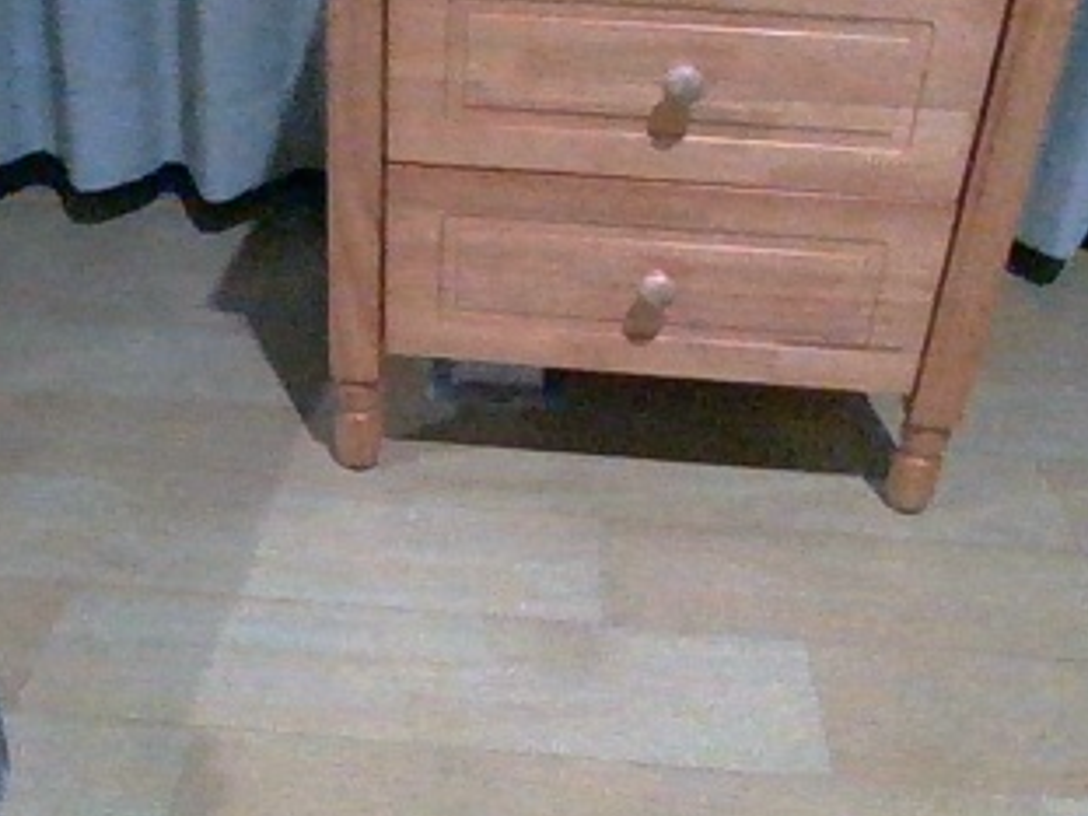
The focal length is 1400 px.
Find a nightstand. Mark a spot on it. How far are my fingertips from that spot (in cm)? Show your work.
Where the fingertips would meet: at (551, 738), depth ≈ 10.2 cm
Nightstand: at (704, 1), depth ≈ 82.7 cm
Ahead = object depth - fingertip depth = 82.7 - 10.2 = 72.5 cm
Right of the fingertips ≈ 15.5 cm
Down from the fingertips ≈ -28.3 cm
Distance = √(ahead² + right² + down²) = √(72.5² + 15.5² + (-28.3)²) = 79.4 cm
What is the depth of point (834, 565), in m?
0.960
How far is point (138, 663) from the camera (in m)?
0.857
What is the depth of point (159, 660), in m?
0.861
